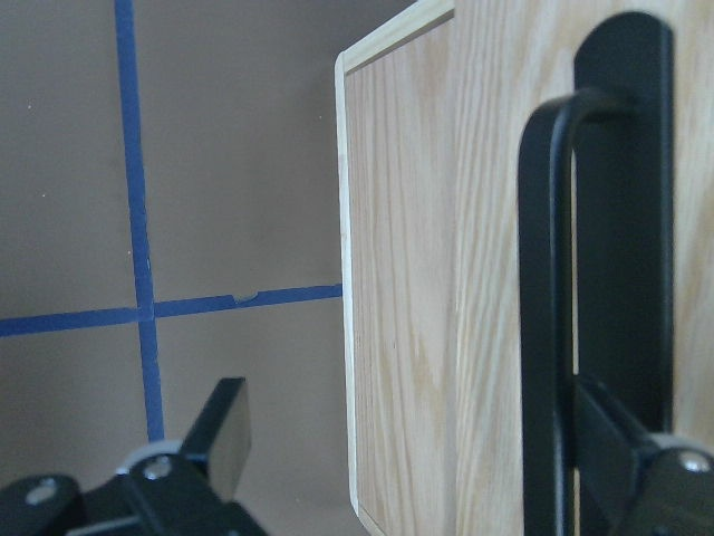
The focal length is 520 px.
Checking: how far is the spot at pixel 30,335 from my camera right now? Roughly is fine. 303 millimetres.
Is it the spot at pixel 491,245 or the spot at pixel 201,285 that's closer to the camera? The spot at pixel 491,245.
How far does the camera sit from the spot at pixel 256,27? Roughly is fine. 338 millimetres.
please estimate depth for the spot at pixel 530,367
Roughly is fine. 142 millimetres.
